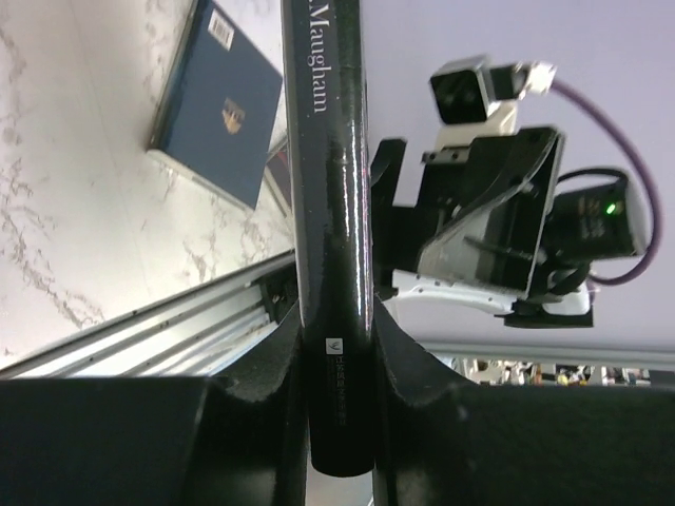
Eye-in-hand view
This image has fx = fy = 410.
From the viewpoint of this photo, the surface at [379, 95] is 81.3 centimeters away.
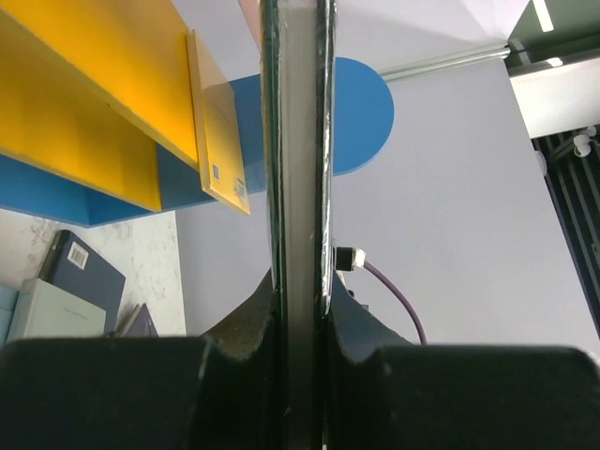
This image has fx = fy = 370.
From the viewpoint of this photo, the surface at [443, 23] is 89.0 centimeters away.
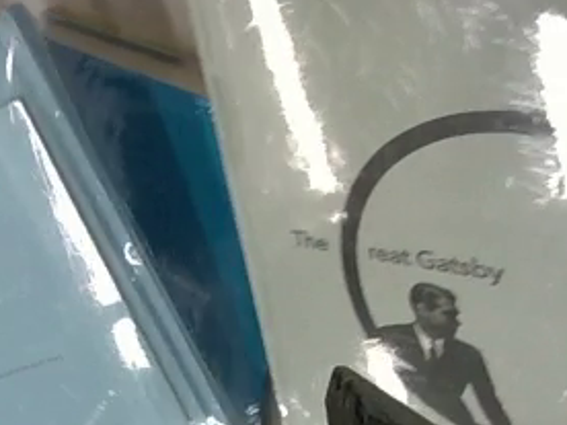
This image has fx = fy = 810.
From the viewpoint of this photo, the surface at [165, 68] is 30.1 centimeters away.
